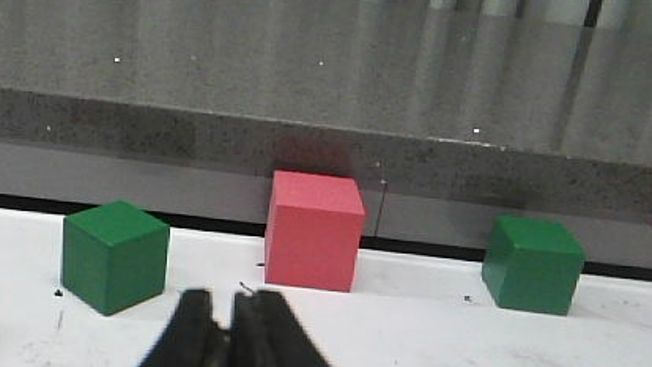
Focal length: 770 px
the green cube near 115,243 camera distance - 45 cm
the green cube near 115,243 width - 6 cm
